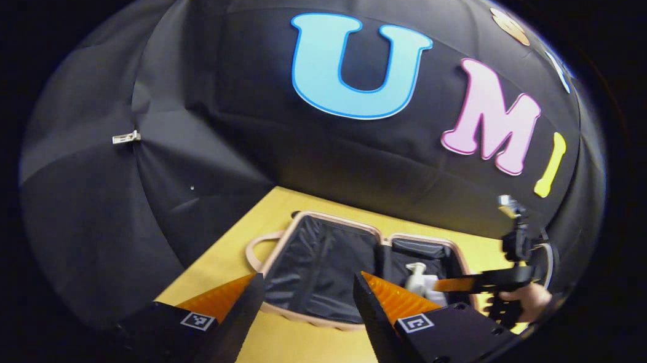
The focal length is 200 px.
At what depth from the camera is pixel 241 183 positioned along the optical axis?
0.654m

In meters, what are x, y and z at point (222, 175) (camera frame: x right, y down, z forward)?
(-0.345, -0.024, 0.610)

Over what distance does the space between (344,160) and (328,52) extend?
0.326m

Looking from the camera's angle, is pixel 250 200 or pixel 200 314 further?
pixel 250 200

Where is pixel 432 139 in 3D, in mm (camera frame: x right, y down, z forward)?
(284, -124, 445)

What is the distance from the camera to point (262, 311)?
0.278 m

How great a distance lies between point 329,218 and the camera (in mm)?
511

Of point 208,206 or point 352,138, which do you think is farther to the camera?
point 208,206

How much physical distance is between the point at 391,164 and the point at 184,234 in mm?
709

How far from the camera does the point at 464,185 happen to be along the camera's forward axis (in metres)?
0.498

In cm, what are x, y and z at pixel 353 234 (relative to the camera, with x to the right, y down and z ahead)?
(8.0, 15.6, 48.6)

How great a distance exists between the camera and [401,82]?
1.229 feet

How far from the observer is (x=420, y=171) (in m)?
0.506

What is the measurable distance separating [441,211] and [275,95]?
2.116 feet

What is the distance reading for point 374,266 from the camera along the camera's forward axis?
398 mm

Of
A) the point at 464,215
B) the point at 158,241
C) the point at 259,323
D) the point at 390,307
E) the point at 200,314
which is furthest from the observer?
the point at 464,215

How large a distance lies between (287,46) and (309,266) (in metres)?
0.567

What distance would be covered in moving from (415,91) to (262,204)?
585mm

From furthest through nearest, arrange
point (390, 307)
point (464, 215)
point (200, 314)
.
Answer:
point (464, 215)
point (390, 307)
point (200, 314)

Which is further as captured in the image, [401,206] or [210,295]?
[401,206]

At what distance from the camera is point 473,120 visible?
38.4 centimetres

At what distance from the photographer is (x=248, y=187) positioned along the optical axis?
671 mm

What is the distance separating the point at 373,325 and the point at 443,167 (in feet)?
1.735
